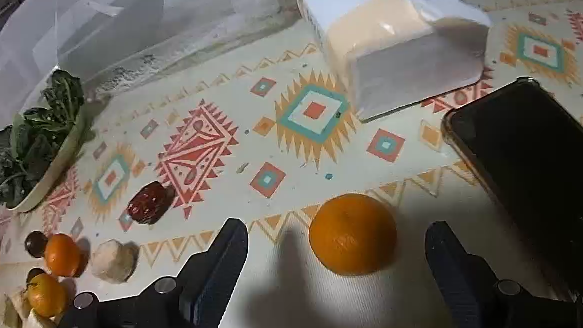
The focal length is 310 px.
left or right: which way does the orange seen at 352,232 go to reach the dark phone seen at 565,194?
Right.
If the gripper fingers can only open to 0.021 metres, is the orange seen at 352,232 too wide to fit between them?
Yes.
